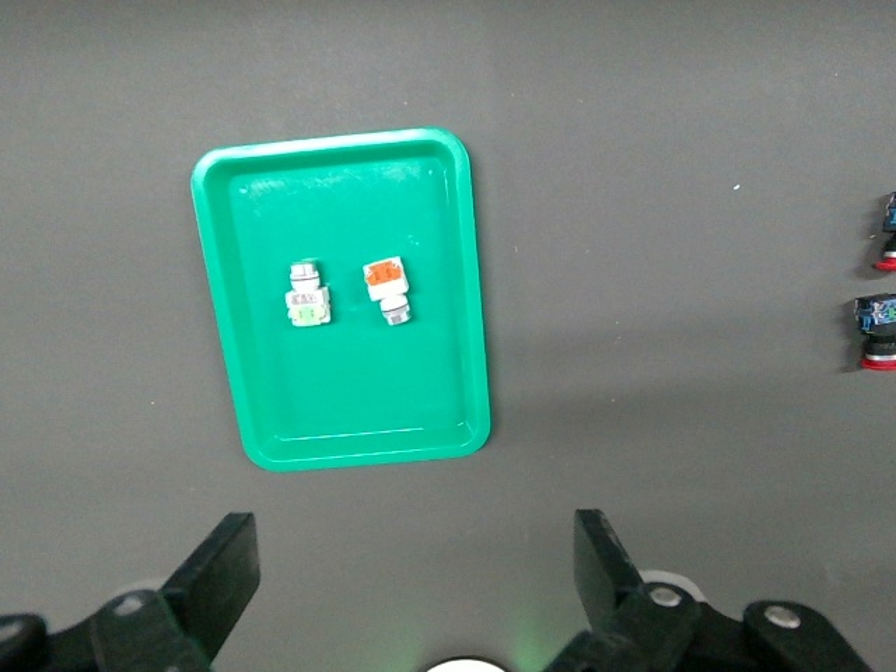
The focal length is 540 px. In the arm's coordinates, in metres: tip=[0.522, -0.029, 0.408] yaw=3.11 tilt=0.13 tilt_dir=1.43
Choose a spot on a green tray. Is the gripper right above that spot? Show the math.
Green tray: at (349, 398)
Where the gripper would land: (447, 317)
Gap right in the picture: about -0.108 m
Gap up in the picture: about -0.086 m
Picture right, in the arm's axes = (cos(yaw), sin(yaw)) = (cos(3.11), sin(3.11)) = (-1.000, 0.032)
Picture up, in the arm's axes = (-sin(yaw), cos(yaw)) = (-0.032, -1.000)
Move = gap right * picture right + gap up * picture up = -0.108 * (-1.000, 0.032) + (-0.086) * (-0.032, -1.000) = (0.111, 0.083) m
Target = tip + move = (0.522, -0.029) + (0.111, 0.083) = (0.633, 0.054) m
Distance to move = sqrt(0.111^2 + 0.083^2) = 0.139 m
Lined up (within 0.02 m)? 0.139 >= 0.02, so no
